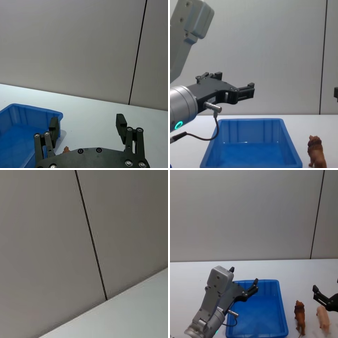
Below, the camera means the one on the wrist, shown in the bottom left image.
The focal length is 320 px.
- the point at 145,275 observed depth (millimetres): 730
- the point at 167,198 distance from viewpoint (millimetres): 729
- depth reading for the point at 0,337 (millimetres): 544
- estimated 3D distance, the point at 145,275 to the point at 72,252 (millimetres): 202
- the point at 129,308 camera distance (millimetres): 620
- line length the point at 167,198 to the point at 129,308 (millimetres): 264
